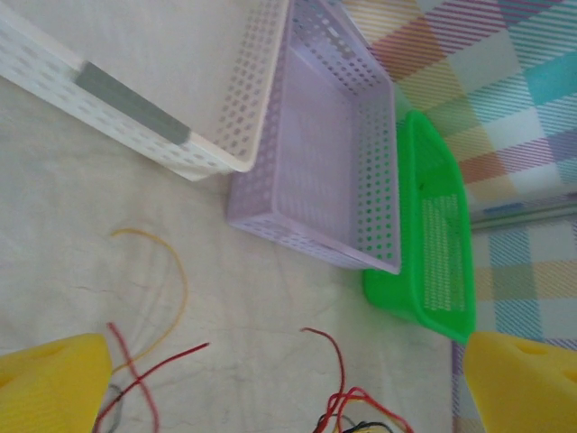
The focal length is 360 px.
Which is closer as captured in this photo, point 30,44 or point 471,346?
point 471,346

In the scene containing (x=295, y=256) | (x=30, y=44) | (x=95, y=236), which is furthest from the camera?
(x=295, y=256)

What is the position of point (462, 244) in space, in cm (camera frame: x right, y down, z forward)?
(35.1, 5.2, 69.2)

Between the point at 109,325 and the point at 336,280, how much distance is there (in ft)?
1.041

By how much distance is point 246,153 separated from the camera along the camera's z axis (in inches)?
12.36

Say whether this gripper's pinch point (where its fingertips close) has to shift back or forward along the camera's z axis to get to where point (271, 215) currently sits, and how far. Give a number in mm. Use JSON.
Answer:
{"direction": "forward", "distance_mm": 228}

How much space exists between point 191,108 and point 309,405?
367mm

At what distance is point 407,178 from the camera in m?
0.540

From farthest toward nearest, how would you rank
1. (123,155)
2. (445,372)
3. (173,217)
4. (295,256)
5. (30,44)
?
1. (445,372)
2. (295,256)
3. (173,217)
4. (123,155)
5. (30,44)

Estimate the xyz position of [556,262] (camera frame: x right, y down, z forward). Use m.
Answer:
(0.622, 0.101, 0.797)

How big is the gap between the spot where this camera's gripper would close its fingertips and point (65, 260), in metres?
0.235

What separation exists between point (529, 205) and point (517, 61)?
0.432 meters

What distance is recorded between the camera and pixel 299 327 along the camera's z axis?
43.5 cm

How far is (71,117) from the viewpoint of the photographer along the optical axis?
0.284m

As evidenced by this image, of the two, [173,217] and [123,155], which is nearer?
[123,155]

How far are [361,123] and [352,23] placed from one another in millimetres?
156

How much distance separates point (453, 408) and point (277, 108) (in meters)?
0.792

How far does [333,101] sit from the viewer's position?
596 millimetres

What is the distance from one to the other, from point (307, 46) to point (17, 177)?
43.0 centimetres

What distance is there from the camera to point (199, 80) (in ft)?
1.270

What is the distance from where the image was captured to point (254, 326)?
38.3 centimetres

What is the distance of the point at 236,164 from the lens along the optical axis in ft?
0.962

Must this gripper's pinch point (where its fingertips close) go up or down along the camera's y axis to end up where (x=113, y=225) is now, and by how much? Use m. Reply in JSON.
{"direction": "up", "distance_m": 0.028}

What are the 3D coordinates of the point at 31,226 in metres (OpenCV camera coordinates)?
(-0.180, 0.007, 0.250)

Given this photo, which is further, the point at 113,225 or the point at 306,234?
the point at 306,234

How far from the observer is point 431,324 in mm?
488

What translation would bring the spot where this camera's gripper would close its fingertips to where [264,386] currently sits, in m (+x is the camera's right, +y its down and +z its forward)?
(-0.021, 0.146, 0.285)
